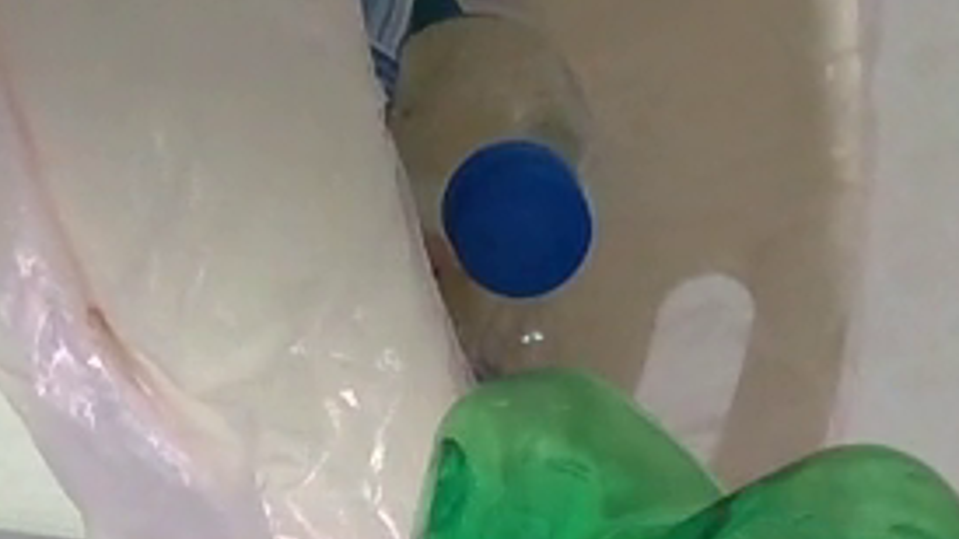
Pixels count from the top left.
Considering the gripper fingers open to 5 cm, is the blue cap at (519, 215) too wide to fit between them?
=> No
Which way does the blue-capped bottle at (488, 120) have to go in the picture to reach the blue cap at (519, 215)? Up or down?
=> down
